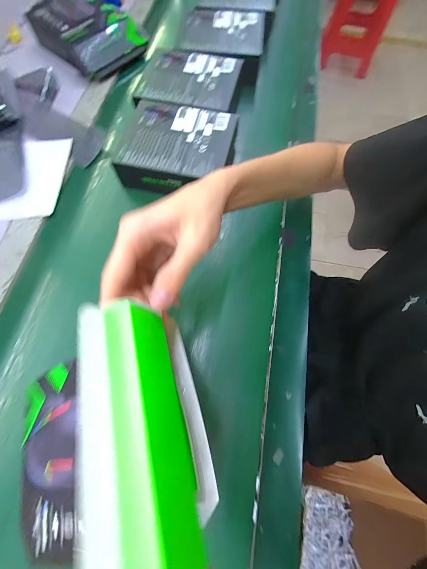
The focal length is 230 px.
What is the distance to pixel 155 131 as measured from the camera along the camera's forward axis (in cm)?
39.2

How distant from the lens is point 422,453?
0.862 ft

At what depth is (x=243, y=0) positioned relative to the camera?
1.697 ft

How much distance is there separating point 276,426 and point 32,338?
0.36 meters

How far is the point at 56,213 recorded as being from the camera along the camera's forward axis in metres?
0.40

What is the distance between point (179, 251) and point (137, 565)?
17.4cm

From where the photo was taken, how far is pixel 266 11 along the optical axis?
1.676 feet

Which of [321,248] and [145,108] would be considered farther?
[321,248]

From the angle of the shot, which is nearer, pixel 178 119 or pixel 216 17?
pixel 178 119

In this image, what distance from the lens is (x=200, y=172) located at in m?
0.37

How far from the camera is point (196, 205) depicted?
18.3cm

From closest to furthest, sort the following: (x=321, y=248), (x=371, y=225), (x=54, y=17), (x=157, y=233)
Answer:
(x=157, y=233) → (x=371, y=225) → (x=54, y=17) → (x=321, y=248)

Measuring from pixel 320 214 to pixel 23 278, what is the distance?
107.4cm

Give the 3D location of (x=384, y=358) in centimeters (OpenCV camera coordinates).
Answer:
(23.3, 10.1, 31.4)

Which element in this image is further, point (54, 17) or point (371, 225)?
point (54, 17)

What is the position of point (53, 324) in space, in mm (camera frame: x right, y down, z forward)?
(-230, 58, 333)

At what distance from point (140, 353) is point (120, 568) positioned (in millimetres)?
96

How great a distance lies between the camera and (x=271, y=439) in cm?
29.3

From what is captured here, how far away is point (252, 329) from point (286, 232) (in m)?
0.18

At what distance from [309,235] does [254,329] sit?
18.5cm

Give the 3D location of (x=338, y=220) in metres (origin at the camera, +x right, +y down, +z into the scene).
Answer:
(0.571, -0.294, 1.056)

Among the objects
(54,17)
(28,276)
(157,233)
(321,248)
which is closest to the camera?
(157,233)

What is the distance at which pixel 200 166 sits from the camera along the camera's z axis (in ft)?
1.21
